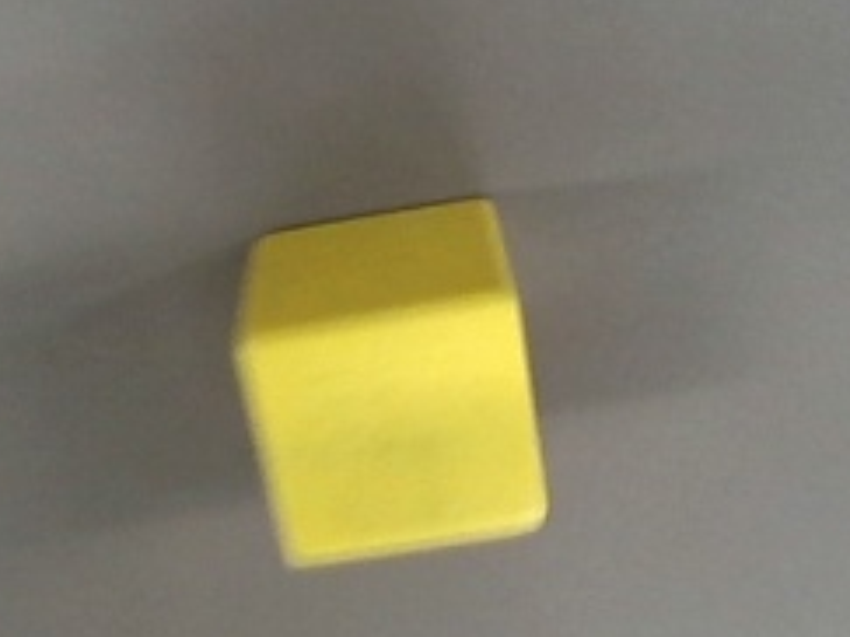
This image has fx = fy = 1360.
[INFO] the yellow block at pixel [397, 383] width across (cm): 5.2
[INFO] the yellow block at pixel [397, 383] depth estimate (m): 0.244
